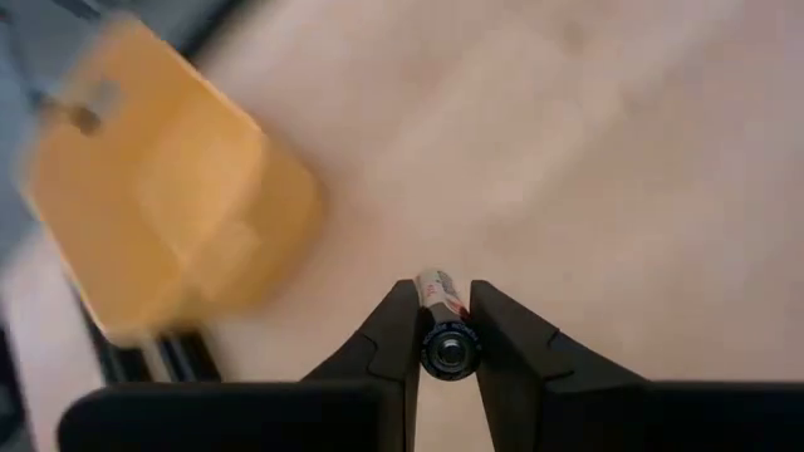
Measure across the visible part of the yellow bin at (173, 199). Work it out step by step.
True size ≈ 17.4 cm
Opposite edges: (77, 285), (235, 107)
Size in pixels = sqrt((235 - 77)^2 + (285 - 107)^2) = 238 px
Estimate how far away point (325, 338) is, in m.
0.257
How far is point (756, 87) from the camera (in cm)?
19.4
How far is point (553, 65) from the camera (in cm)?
23.9
